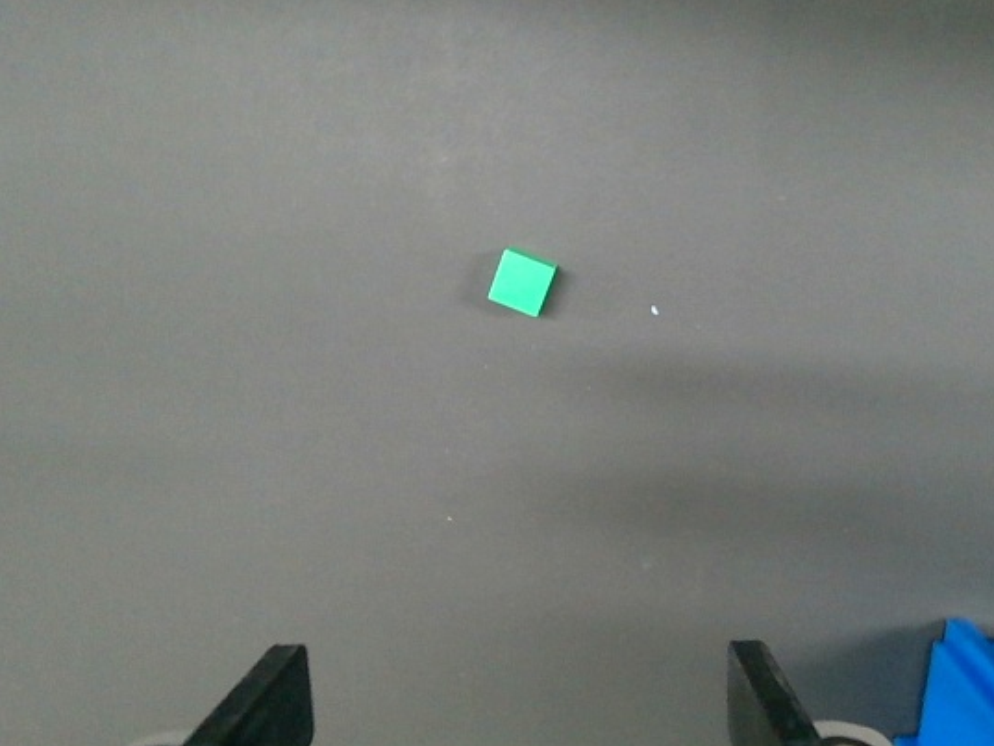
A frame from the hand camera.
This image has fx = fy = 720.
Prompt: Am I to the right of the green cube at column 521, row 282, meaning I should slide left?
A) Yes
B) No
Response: A

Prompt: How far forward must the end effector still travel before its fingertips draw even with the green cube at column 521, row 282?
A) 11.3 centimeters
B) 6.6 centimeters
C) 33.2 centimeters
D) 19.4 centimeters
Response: C

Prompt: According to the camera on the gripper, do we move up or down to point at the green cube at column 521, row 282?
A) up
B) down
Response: A

